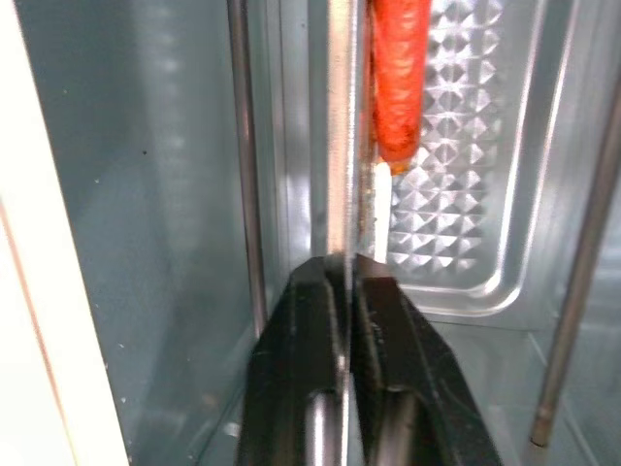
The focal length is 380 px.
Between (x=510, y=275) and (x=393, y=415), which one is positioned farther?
(x=510, y=275)

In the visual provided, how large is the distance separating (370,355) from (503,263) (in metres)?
0.225

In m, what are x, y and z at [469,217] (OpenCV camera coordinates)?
(0.109, -0.010, 0.256)

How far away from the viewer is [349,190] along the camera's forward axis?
0.080m

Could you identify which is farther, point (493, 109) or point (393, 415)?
point (493, 109)

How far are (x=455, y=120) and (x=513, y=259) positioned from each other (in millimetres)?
99

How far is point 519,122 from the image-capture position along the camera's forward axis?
23.1 cm

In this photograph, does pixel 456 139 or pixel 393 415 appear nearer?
pixel 393 415

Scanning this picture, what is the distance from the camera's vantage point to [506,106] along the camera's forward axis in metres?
0.230

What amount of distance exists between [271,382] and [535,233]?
0.788 ft

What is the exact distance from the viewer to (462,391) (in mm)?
61

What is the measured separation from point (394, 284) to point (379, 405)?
0.025 meters

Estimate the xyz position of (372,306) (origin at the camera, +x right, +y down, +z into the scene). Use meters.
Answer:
(0.012, 0.014, 0.071)

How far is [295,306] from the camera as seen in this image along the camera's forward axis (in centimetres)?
7.1

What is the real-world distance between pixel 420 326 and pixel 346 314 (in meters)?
0.015

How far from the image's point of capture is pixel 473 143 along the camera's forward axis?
0.790ft

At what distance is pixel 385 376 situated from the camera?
0.060m

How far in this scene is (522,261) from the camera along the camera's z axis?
25.0cm

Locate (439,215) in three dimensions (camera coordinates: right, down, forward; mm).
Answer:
(91, -12, 261)

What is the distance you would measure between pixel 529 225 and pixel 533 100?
0.252 ft

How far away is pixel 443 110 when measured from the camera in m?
0.240
